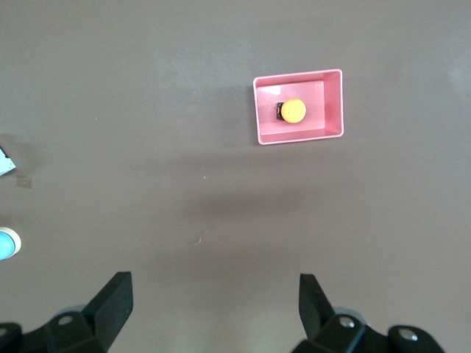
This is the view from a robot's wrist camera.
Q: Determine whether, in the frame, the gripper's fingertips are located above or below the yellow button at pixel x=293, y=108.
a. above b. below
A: b. below
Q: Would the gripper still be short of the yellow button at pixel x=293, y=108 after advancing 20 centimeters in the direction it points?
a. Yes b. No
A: a. Yes
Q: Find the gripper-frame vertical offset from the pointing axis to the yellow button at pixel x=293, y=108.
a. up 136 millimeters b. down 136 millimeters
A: a. up 136 millimeters
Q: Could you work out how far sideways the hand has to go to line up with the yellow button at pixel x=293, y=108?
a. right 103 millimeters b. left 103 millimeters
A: a. right 103 millimeters
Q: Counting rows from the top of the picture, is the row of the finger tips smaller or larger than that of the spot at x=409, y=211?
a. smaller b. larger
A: b. larger
